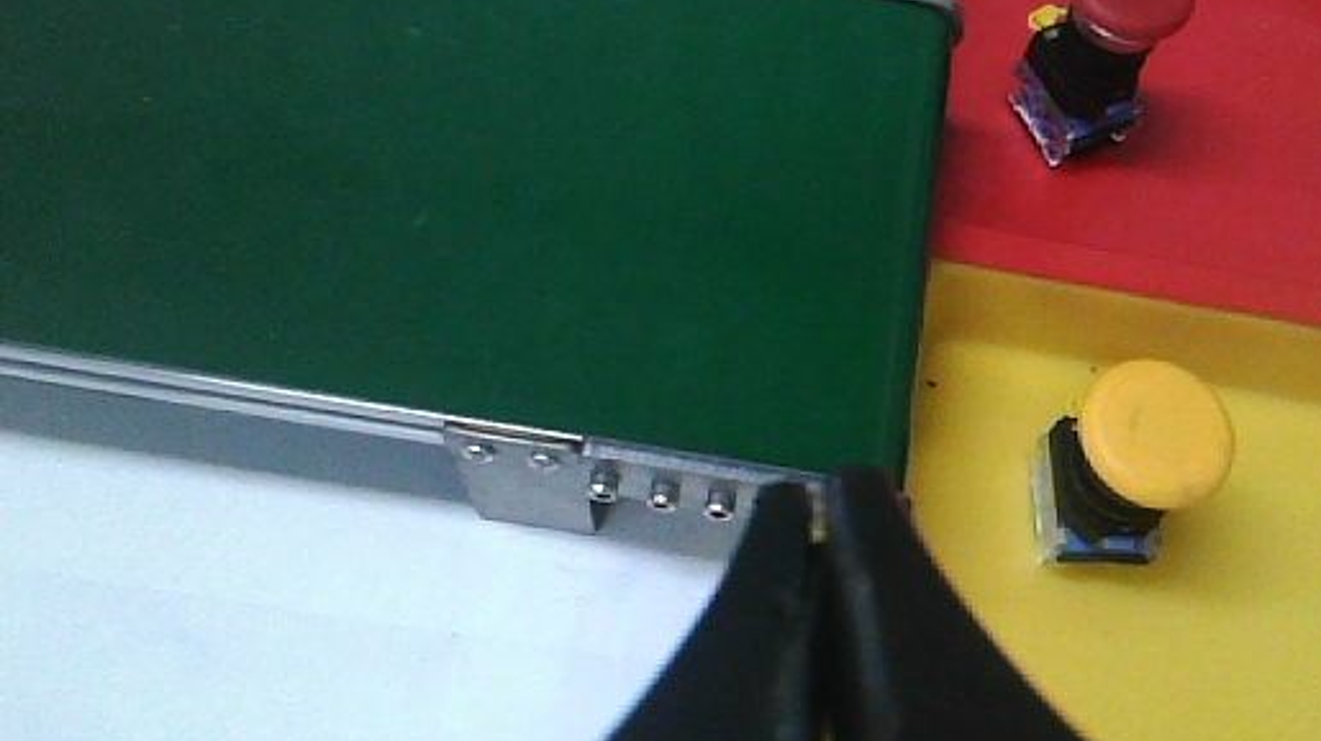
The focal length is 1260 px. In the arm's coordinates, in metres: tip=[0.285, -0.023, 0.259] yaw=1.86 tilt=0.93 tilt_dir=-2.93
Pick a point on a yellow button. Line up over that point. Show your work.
Yellow button: at (1155, 429)
Where the gripper would land: below the image
Offset right in the image ≈ 0.096 m
Offset up in the image ≈ 0.090 m
Image right, in the arm's axes = (cos(yaw), sin(yaw)) = (cos(1.86), sin(1.86)) = (-0.285, 0.958)
Image up, in the arm's axes = (-sin(yaw), cos(yaw)) = (-0.958, -0.285)
Move = offset right · image right + offset up · image up = 0.096 · (-0.285, 0.958) + 0.090 · (-0.958, -0.285) = (-0.114, 0.066) m
New position = tip + move = (0.285, -0.023) + (-0.114, 0.066) = (0.171, 0.043) m
Length of the move = √((-0.114)² + 0.066²) = 0.132 m
Lined up to begin with (within 0.02 m)? 0.132 ≥ 0.02, so no
